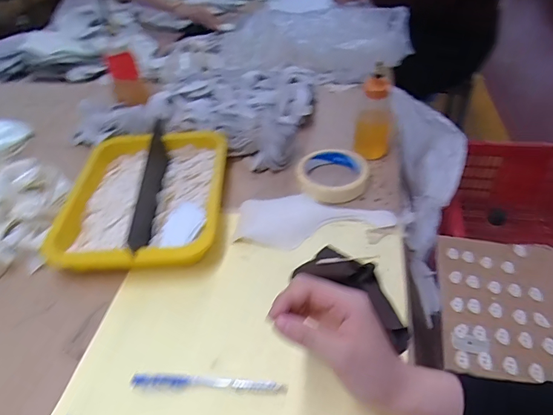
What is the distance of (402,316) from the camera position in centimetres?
40.7

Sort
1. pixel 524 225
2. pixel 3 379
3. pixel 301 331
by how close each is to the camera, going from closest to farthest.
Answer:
pixel 301 331 → pixel 3 379 → pixel 524 225

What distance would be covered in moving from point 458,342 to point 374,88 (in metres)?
0.389

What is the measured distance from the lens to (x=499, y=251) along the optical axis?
0.723m

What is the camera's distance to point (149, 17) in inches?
48.48

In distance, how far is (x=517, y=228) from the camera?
101.0 cm

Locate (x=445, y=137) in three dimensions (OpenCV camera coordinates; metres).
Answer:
(0.336, -0.140, 0.809)

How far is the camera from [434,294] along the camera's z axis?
0.617m

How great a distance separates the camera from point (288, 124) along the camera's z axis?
569 mm

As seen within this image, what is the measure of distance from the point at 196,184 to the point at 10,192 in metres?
0.244

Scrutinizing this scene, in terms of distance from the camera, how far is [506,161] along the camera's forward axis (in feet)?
3.215

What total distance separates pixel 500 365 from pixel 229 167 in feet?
1.576

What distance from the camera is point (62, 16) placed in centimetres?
118.6

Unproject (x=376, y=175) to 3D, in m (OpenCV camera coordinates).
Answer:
(0.143, -0.045, 0.583)

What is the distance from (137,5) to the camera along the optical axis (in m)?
1.208

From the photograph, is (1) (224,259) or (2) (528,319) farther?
(2) (528,319)

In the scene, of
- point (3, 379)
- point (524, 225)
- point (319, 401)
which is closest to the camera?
point (319, 401)

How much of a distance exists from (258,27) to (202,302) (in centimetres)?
87.7

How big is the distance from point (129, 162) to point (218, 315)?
1.014 ft

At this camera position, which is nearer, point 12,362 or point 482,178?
point 12,362

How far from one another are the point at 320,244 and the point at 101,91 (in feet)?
1.934

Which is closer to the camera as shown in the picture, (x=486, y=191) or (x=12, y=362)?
(x=12, y=362)

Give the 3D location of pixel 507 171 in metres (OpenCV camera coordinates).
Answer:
(0.568, -0.088, 1.001)
